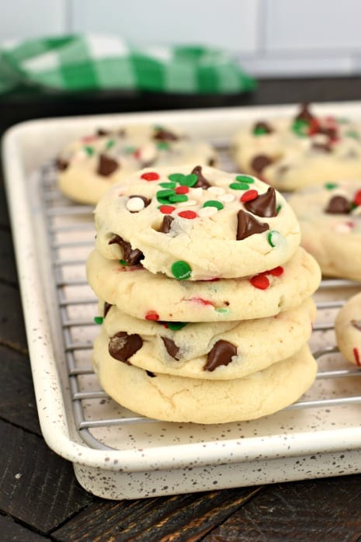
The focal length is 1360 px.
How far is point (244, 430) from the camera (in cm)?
48.5
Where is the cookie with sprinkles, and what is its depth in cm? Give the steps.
Pixel: (203, 294)
Edges: (93, 290), (314, 290)
Size in pixels = 314 - 93 = 221 px
Actual size ~ 7.6 cm
Depth = focal length * actual size / size in pixels = 1360 * 7.6 / 221 = 46.8 cm
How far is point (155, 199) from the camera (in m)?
0.485
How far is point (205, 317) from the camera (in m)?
0.460
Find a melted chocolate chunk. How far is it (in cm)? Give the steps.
Pixel: (127, 250)
Edges: (112, 236), (139, 262)
Size in pixels = sqrt((139 - 112)**2 + (262 - 236)**2) = 37 px
Actual size ~ 1.3 cm
Depth = focal length * actual size / size in pixels = 1360 * 1.3 / 37 = 47.8 cm
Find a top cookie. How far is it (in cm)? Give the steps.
Pixel: (196, 224)
Edges: (96, 217), (298, 230)
Size in pixels = sqrt((298 - 96)**2 + (230 - 217)**2) = 202 px
Actual size ~ 7.1 cm
Depth = focal length * actual size / size in pixels = 1360 * 7.1 / 202 = 47.8 cm
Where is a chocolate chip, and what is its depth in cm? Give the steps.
Pixel: (124, 345)
Edges: (109, 352), (140, 338)
Size in pixels = sqrt((140 - 109)**2 + (352 - 338)**2) = 34 px
Actual size ~ 1.2 cm
Depth = focal length * actual size / size in pixels = 1360 * 1.2 / 34 = 48.0 cm
